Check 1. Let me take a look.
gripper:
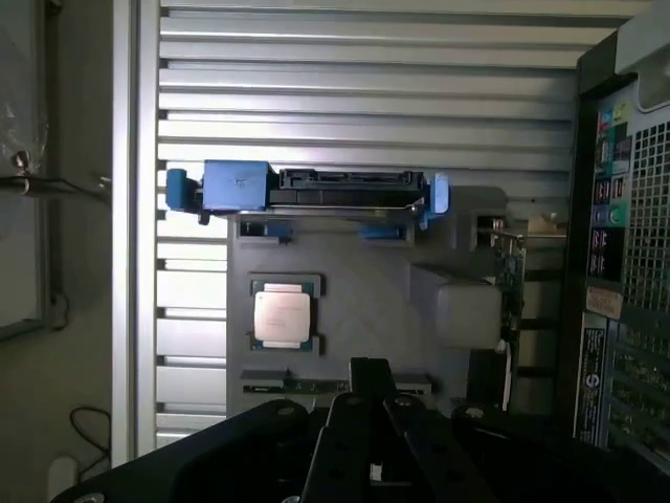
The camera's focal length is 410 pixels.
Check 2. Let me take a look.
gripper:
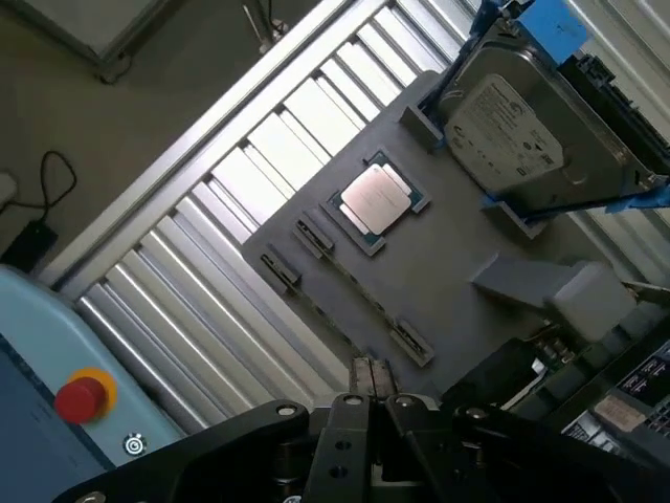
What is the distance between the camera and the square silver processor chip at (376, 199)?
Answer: Relative to the camera, the square silver processor chip at (376, 199) sits at a depth of 0.307 m.
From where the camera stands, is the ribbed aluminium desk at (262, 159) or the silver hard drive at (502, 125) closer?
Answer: Depth-wise, of the ribbed aluminium desk at (262, 159) and the silver hard drive at (502, 125), the nearer is the silver hard drive.
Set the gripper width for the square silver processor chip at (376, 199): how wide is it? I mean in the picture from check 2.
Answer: The width across the square silver processor chip at (376, 199) works out to 0.049 m.
